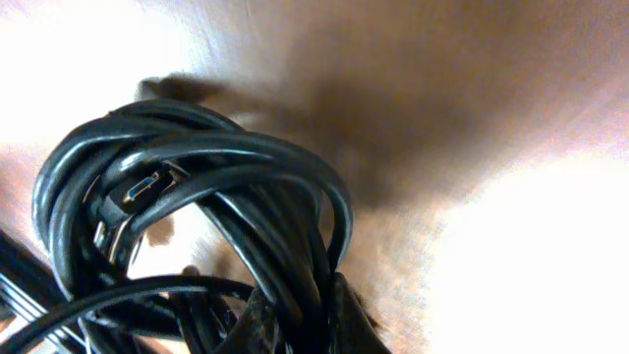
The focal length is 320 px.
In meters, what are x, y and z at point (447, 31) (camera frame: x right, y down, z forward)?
(0.033, -0.035, 0.076)

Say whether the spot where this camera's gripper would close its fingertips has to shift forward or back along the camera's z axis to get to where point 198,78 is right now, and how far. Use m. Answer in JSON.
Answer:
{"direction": "forward", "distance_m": 0.020}

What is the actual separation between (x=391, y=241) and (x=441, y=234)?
1.6cm

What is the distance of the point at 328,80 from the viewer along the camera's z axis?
3.70 inches

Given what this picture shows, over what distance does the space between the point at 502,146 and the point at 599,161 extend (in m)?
0.020

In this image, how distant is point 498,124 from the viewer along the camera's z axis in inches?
3.13

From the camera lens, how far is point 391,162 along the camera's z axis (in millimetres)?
96

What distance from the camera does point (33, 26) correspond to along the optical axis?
143 millimetres

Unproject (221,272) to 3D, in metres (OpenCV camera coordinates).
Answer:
(-0.045, 0.048, 0.157)

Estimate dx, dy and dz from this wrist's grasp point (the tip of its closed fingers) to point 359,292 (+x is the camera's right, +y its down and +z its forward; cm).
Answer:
(1.8, 1.0, 2.8)

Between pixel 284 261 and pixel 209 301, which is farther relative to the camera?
pixel 209 301

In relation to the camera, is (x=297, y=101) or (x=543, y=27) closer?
(x=543, y=27)

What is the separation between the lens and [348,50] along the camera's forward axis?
0.289 feet

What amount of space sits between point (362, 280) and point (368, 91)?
0.229 ft

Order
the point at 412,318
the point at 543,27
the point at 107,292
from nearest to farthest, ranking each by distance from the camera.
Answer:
1. the point at 543,27
2. the point at 107,292
3. the point at 412,318

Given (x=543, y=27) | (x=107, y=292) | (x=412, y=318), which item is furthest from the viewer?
(x=412, y=318)

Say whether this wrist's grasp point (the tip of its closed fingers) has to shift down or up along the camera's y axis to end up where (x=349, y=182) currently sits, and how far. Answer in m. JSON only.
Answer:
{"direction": "up", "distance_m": 0.033}

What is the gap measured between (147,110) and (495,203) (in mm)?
104

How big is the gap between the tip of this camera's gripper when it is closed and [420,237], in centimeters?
3.9

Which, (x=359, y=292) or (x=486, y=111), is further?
(x=359, y=292)

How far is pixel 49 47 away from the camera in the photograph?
144 mm

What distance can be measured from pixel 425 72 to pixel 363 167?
33 millimetres

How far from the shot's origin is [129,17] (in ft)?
0.382

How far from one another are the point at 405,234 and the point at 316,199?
0.035 metres

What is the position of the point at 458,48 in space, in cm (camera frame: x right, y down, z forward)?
(3.5, -3.1, 7.7)

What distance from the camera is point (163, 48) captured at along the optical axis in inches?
4.55

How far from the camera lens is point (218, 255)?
15.1 centimetres
